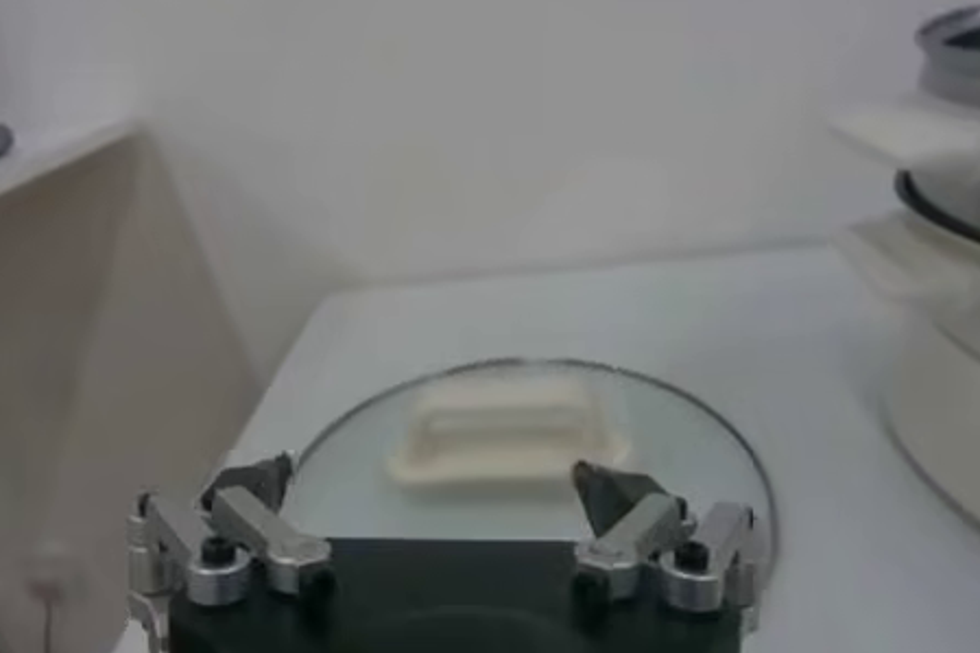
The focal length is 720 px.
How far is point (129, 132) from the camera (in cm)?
71.1
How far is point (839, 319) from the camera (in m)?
0.523
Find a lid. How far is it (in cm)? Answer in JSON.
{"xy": [562, 400], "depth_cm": 39.0}
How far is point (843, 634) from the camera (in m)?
0.310
